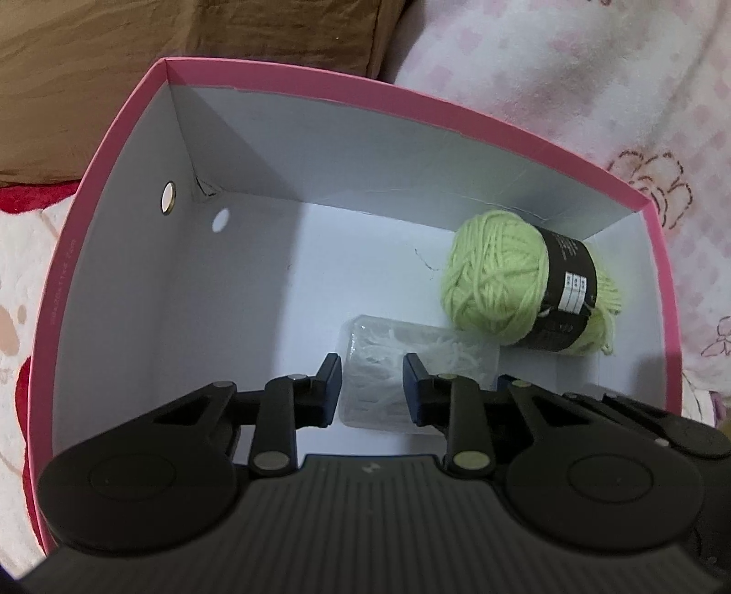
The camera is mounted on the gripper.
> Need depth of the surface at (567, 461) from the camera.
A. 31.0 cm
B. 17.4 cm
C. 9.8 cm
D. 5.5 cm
D.
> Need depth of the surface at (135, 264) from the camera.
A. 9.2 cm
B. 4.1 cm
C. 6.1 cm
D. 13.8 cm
D.
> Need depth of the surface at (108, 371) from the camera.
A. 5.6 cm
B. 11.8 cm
B.
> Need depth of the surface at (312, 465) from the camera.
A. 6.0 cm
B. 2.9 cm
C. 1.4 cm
A.
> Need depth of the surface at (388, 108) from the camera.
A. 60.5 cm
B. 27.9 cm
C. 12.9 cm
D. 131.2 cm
C.
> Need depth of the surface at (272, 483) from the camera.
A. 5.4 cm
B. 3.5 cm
A.
